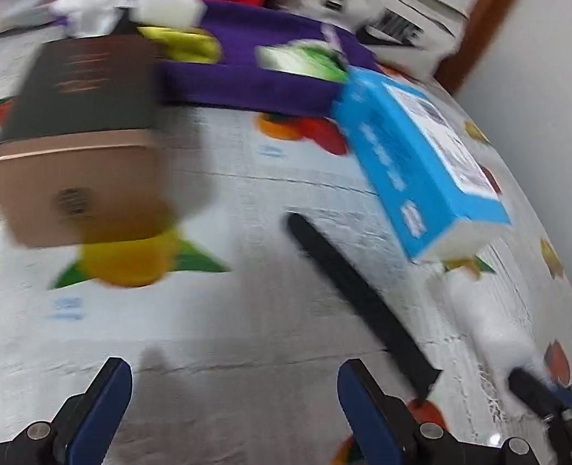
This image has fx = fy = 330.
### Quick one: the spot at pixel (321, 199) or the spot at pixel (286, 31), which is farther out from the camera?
the spot at pixel (286, 31)

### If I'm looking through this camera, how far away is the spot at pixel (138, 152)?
about 11.8 centimetres

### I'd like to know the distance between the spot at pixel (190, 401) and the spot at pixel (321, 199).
about 15.2 centimetres

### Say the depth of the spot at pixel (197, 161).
about 20.7 centimetres

